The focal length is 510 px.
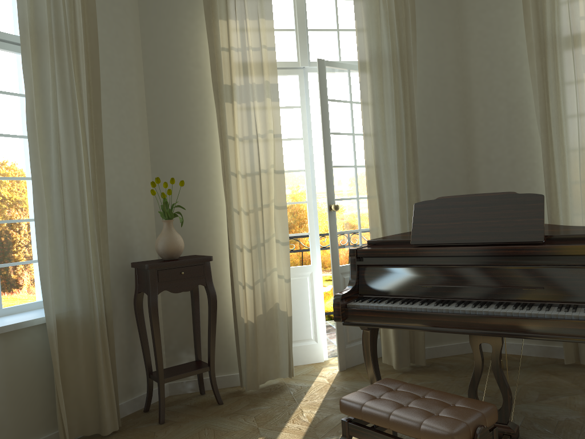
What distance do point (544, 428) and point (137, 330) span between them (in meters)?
2.85

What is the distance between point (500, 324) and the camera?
98.2 inches

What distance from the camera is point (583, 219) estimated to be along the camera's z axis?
395 centimetres

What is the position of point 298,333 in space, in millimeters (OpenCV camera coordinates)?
(55, 1039, 4618)

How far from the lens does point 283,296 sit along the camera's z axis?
4.13m

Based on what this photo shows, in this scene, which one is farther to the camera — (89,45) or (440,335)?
(440,335)

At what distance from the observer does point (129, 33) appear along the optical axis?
3.94 metres

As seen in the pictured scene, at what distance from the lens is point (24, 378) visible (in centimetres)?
313

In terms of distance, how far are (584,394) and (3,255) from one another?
160 inches

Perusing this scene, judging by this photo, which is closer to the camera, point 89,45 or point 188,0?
point 89,45

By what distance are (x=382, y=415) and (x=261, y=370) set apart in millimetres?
2133

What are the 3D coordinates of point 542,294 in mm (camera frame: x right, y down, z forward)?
(1266, 378, 2567)

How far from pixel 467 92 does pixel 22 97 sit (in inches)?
143

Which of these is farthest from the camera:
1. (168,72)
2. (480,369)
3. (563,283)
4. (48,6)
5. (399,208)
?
(399,208)

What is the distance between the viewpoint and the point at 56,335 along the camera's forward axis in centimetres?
317

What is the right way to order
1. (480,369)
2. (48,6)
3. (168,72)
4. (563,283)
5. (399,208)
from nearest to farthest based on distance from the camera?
1. (563,283)
2. (480,369)
3. (48,6)
4. (168,72)
5. (399,208)

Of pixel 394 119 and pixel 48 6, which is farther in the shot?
pixel 394 119

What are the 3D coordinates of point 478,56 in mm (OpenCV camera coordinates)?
(1663, -1459, 4532)

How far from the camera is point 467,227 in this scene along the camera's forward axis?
285 centimetres

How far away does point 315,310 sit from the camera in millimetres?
4651

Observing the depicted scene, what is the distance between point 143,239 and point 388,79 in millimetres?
2413

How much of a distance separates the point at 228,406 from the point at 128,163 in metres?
1.97

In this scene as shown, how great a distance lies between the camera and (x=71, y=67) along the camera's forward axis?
3280 mm
